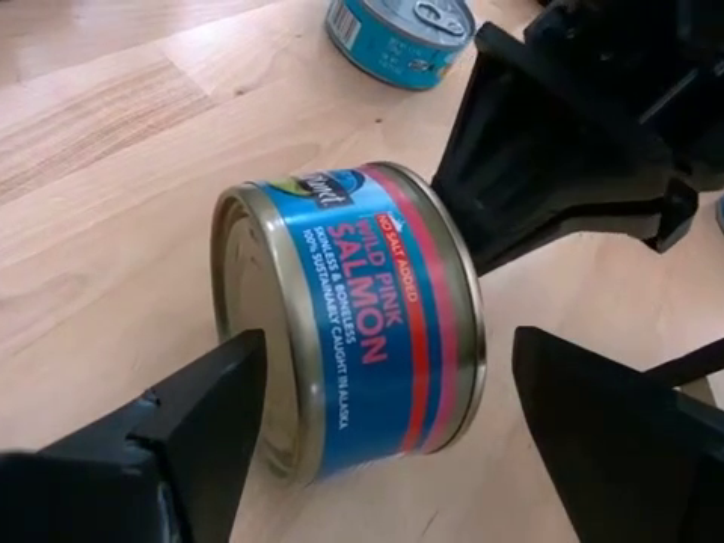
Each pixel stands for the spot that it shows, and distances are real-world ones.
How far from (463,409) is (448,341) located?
0.066 ft

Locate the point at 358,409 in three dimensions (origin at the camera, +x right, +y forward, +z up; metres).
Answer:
(-0.001, 0.106, -0.030)

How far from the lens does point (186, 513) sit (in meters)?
0.066

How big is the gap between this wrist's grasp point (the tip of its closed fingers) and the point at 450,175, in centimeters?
6.4

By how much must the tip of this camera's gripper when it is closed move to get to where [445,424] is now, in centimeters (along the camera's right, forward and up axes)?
(1.6, 1.0, -1.9)

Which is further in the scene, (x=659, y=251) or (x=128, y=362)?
(x=659, y=251)

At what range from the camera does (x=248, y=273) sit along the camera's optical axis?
0.127m

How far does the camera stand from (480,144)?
143 millimetres

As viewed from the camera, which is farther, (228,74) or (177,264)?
(228,74)

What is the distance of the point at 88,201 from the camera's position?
17.1 centimetres

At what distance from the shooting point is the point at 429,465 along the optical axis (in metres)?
0.176

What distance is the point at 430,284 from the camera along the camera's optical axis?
0.359 feet

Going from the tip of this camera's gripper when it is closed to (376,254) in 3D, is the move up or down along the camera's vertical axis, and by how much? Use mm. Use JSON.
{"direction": "up", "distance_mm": 22}

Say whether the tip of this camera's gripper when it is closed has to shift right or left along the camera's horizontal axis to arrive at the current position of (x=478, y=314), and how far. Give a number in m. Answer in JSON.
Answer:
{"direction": "right", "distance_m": 0.022}

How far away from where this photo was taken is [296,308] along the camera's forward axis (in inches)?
3.93

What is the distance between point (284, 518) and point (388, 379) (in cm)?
7.1

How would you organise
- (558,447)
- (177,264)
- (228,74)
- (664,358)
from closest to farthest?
(558,447), (177,264), (228,74), (664,358)

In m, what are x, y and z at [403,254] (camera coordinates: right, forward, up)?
(0.009, 0.110, 0.004)

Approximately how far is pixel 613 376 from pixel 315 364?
5.4 cm

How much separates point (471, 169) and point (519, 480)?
121mm

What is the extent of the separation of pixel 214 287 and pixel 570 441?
0.106 meters

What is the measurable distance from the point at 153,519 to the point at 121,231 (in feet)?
0.446

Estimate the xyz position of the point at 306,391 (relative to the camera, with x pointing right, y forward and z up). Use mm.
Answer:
(-11, 101, -25)

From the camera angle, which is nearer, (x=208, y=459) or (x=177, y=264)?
(x=208, y=459)

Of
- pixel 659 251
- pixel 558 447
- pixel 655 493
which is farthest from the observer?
pixel 659 251

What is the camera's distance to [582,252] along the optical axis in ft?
0.931

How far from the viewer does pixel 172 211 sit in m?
0.184
